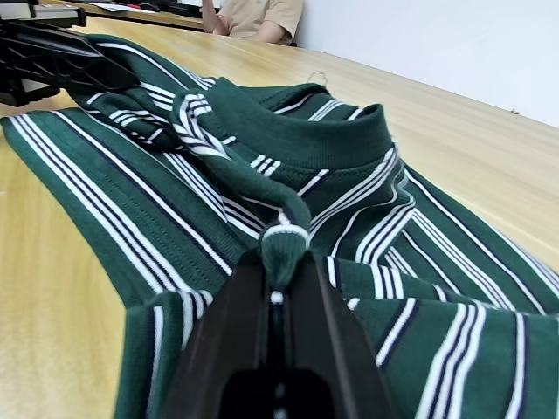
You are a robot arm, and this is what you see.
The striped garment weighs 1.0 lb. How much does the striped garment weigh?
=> 1.0 lb
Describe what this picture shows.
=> A black gripper pinches a crumpled green striped garment on a light wooden table, with another black gripper at the left and part of a person in a tan top in the background.
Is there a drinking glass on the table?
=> No, there isn't.
The ribbed collar at pixel (349, 149) nearer to the lens than the spot at pixel (213, 130)? Yes or no?
=> yes
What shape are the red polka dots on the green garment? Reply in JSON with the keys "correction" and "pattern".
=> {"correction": "The green garment has no red polka dots.", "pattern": "white and dark stripes"}
